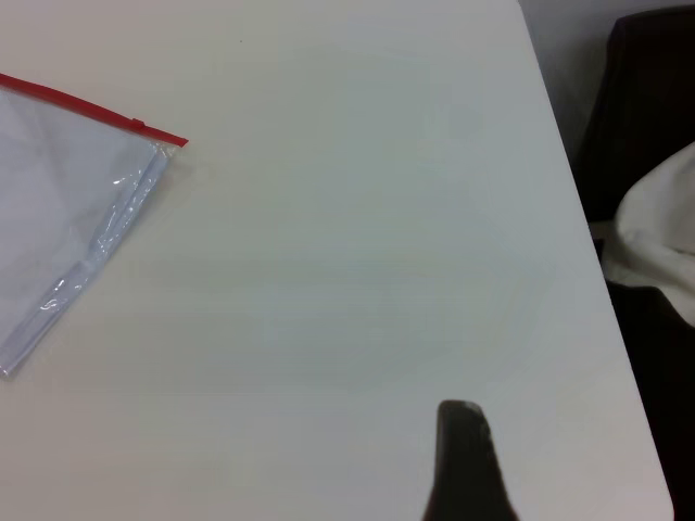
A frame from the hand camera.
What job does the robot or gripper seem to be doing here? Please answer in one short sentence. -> It seems to be handling a clear zip pouch on a white table, though the exact task isn't clear.
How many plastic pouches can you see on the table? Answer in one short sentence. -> There is one plastic pouch on the table.
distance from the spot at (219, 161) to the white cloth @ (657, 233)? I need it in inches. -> roughly 20.1 in
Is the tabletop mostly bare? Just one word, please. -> Yes
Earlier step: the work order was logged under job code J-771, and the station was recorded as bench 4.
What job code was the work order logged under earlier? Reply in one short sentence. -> The work order was logged under job code J-771.
